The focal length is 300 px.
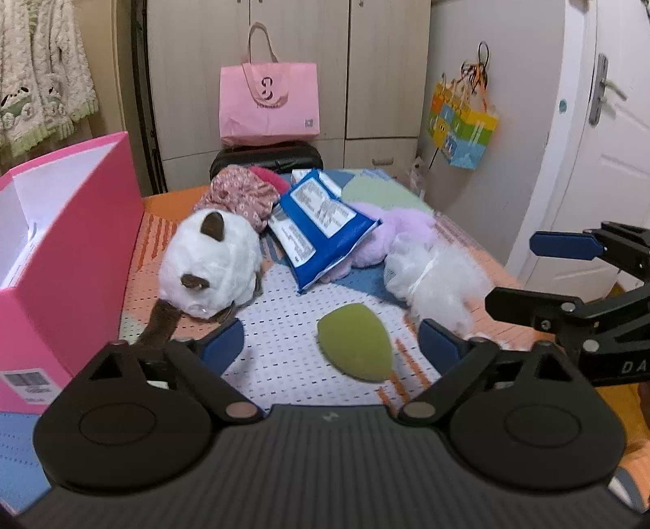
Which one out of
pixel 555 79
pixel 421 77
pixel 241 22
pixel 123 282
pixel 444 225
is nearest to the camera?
pixel 123 282

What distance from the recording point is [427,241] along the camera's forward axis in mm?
237

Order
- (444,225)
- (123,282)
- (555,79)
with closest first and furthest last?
(123,282) < (444,225) < (555,79)

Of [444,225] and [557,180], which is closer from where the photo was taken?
[444,225]

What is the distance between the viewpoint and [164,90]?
791mm

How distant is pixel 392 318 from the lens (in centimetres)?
22.0

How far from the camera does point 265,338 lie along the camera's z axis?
201mm

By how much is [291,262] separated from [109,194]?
6.94 inches

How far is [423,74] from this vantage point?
102.6cm

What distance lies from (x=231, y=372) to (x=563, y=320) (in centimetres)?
18.6

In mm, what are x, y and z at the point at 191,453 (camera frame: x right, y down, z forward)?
(-26, 39, 44)

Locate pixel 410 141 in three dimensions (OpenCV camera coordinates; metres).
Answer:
(0.348, -0.462, 1.199)

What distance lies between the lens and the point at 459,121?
0.770 meters

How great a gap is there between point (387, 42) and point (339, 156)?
1.618ft

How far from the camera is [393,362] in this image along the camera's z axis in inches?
6.74

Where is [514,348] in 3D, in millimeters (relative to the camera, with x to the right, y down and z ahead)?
(144, 75, 193)

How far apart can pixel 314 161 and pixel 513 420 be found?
0.907 meters

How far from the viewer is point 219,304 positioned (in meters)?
0.193

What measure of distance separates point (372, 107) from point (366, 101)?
35mm

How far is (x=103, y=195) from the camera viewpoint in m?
0.198

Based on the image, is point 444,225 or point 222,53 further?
point 222,53

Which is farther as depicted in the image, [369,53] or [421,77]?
[421,77]

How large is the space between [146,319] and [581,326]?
0.273 meters
